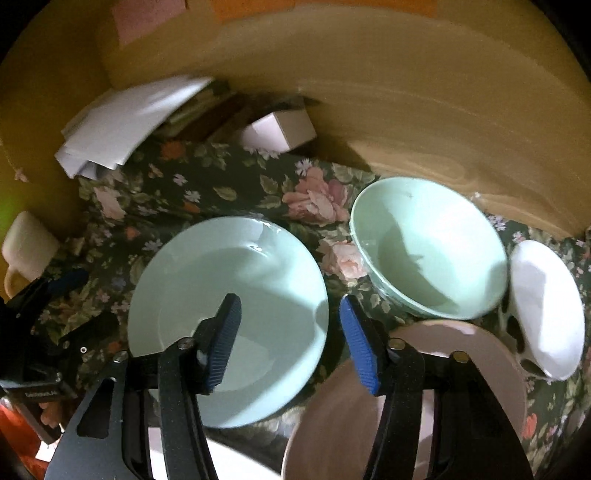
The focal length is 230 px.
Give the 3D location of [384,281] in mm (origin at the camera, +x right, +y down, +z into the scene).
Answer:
(57, 22, 127)

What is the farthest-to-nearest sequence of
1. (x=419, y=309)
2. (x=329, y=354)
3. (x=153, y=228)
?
(x=153, y=228), (x=329, y=354), (x=419, y=309)

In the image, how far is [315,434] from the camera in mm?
89

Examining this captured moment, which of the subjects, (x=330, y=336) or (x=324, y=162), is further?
(x=324, y=162)

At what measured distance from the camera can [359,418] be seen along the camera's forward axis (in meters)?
0.110

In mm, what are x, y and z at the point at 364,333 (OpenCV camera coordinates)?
(30, 36, 83)

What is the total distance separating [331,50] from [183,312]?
0.885 ft

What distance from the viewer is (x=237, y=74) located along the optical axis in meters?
0.190

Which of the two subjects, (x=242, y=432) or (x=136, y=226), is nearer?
(x=242, y=432)

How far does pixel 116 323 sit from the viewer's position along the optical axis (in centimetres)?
18.4

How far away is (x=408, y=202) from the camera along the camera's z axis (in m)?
0.201

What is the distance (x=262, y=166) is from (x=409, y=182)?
0.140 meters

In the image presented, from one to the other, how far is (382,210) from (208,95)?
0.208 m

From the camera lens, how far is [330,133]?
0.216m

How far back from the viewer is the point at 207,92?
0.187 meters

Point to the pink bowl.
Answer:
(479, 355)

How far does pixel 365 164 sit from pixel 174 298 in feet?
0.791

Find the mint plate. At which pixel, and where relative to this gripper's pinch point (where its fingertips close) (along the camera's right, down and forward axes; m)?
(265, 314), offset (-0.020, 0.019, 0.048)

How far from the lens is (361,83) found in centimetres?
15.9
